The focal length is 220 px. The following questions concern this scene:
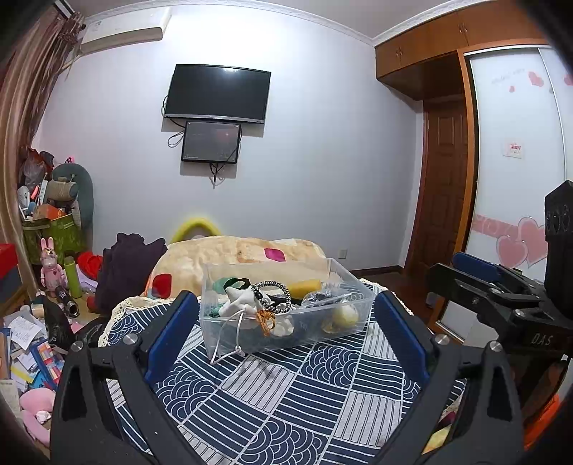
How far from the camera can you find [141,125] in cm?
119.4

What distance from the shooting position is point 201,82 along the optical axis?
3.938ft

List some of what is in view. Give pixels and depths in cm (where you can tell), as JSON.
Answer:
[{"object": "patterned cloth", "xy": [287, 401], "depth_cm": 20.2}, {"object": "white star plush", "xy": [239, 299], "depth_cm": 25.3}, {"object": "clear plastic bin", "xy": [353, 286]}]

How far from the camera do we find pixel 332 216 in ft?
6.19

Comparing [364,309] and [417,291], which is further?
[417,291]

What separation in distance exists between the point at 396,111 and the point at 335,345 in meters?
2.36

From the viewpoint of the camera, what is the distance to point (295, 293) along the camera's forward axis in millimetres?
385

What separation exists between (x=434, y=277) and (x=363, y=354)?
227mm

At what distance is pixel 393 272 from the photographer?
2.33 metres

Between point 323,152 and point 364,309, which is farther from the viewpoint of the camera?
point 323,152

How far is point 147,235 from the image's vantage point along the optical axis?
4.647 feet

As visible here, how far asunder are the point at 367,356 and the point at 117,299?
0.72m

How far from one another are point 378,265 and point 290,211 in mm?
1219

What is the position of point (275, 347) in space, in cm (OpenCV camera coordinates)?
(-1.6, 16.5, 28.3)

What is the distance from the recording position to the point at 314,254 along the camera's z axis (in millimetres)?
980

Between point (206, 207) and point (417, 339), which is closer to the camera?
point (417, 339)

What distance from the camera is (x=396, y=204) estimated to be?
2113 millimetres

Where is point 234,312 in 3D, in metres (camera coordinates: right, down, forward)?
(-0.065, 0.100, 0.251)
